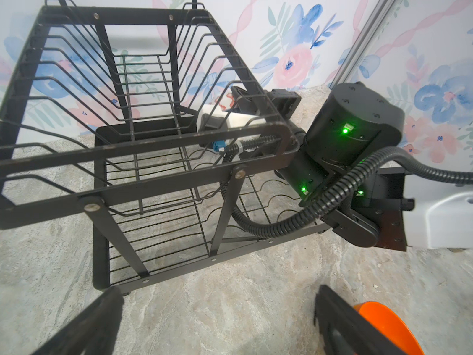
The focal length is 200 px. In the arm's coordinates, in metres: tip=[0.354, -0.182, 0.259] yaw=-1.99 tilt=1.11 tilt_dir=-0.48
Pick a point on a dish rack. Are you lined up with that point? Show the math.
Dish rack: pixel (147, 191)
Where the gripper would land, going straight down: (198, 326)
Error right in the picture ~ -0.048 m
Error up in the picture ~ 0.065 m
Picture right, in the arm's axes = (cos(yaw), sin(yaw)) = (cos(-1.99), sin(-1.99)) = (-0.407, -0.913)
Picture up, in the arm's axes = (-sin(yaw), cos(yaw)) = (0.913, -0.407)
Move = error right * picture right + error up * picture up = -0.048 * (-0.407, -0.913) + 0.065 * (0.913, -0.407) = (0.079, 0.017) m
Target = tip + move = (0.354, -0.182) + (0.079, 0.017) = (0.433, -0.165) m
Distance to move = sqrt(0.079**2 + 0.017**2) = 0.081 m
Lined up (within 0.02 m)? 0.081 >= 0.02, so no
